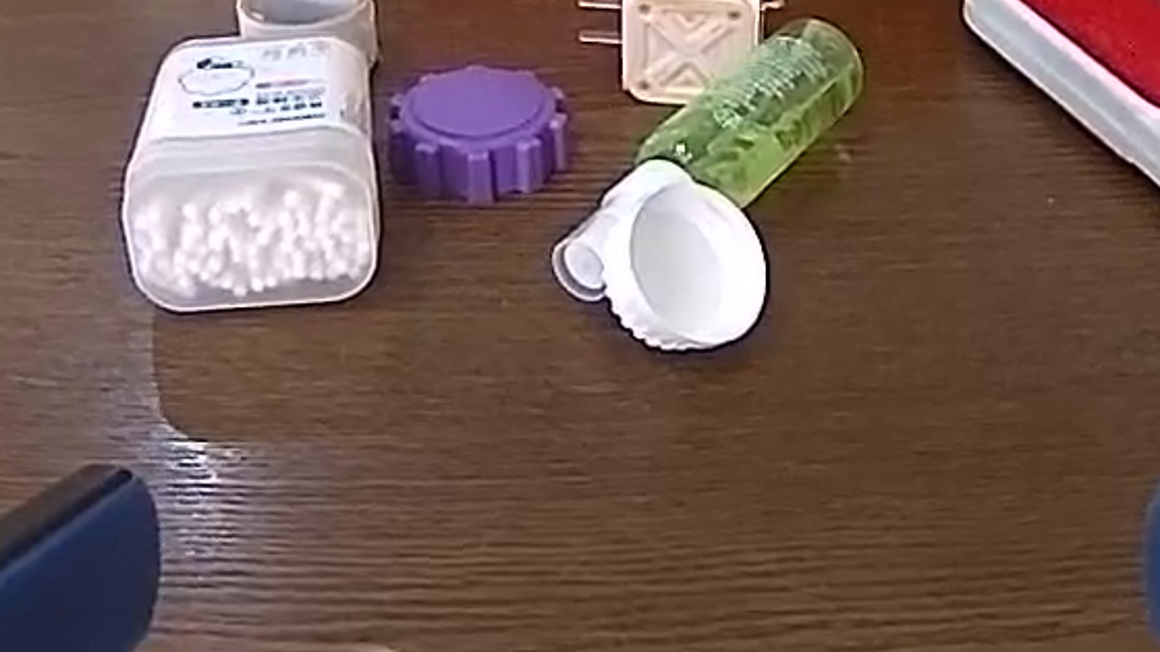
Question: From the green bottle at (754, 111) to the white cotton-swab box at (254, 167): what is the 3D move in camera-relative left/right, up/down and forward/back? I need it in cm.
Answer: left 12.9 cm, then down 1.4 cm, then back 5.2 cm

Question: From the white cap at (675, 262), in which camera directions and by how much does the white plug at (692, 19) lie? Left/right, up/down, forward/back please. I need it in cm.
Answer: right 0.6 cm, then up 6.5 cm, then forward 9.4 cm

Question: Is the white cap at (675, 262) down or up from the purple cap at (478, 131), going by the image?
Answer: down

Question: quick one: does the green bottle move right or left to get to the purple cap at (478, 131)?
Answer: left

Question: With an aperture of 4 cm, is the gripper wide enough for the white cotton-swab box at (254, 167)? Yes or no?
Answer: no

